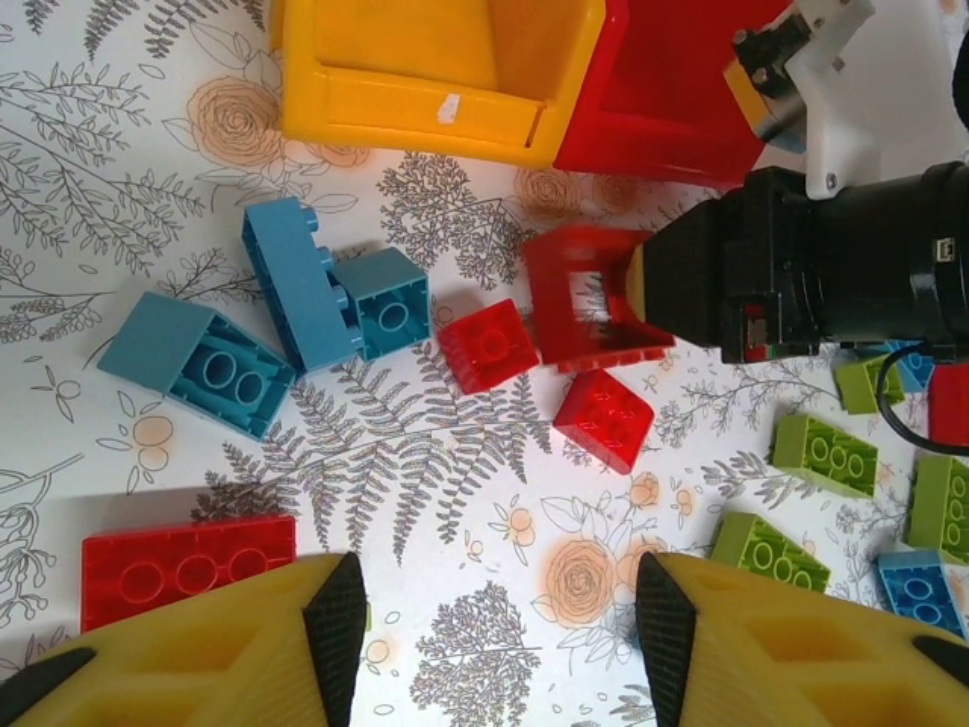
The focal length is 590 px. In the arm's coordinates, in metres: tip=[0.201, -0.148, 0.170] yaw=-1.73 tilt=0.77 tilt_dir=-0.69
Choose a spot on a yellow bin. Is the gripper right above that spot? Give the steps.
Yellow bin: pixel (470, 109)
Where the gripper would land: (321, 520)
Gap right in the image: about 0.045 m
Gap up in the image: about 0.165 m
Image right, in the arm's axes = (cos(yaw), sin(yaw)) = (cos(-1.73), sin(-1.73)) = (-0.159, -0.987)
Image up, in the arm's axes = (-sin(yaw), cos(yaw)) = (0.987, -0.159)
Move = gap right * image right + gap up * image up = 0.045 * (-0.159, -0.987) + 0.165 * (0.987, -0.159) = (0.156, -0.071) m
New position = tip + move = (0.201, -0.148) + (0.156, -0.071) = (0.357, -0.219) m
Distance to move = sqrt(0.156^2 + (-0.071)^2) = 0.171 m
Lined up (within 0.02 m)? 0.171 >= 0.02, so no
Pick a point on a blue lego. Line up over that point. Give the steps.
Blue lego: pixel (176, 349)
Where the gripper would land: (321, 520)
Gap right in the image: about -0.055 m
Gap up in the image: about 0.058 m
Image right, in the arm's axes = (cos(yaw), sin(yaw)) = (cos(-1.73), sin(-1.73)) = (-0.159, -0.987)
Image up, in the arm's axes = (-sin(yaw), cos(yaw)) = (0.987, -0.159)
Move = gap right * image right + gap up * image up = -0.055 * (-0.159, -0.987) + 0.058 * (0.987, -0.159) = (0.066, 0.045) m
New position = tip + move = (0.201, -0.148) + (0.066, 0.045) = (0.267, -0.103) m
Distance to move = sqrt(0.066^2 + 0.045^2) = 0.080 m
Lined up before moving (within 0.02 m)? 0.080 >= 0.02, so no
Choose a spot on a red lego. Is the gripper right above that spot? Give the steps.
Red lego: pixel (140, 571)
Where the gripper would land: (321, 520)
Gap right in the image: about -0.060 m
Gap up in the image: about -0.013 m
Image right, in the arm's axes = (cos(yaw), sin(yaw)) = (cos(-1.73), sin(-1.73)) = (-0.159, -0.987)
Image up, in the arm's axes = (-sin(yaw), cos(yaw)) = (0.987, -0.159)
Move = gap right * image right + gap up * image up = -0.060 * (-0.159, -0.987) + (-0.013) * (0.987, -0.159) = (-0.003, 0.061) m
New position = tip + move = (0.201, -0.148) + (-0.003, 0.061) = (0.198, -0.087) m
Distance to move = sqrt((-0.003)^2 + 0.061^2) = 0.061 m
Lined up (within 0.02 m)? 0.061 >= 0.02, so no
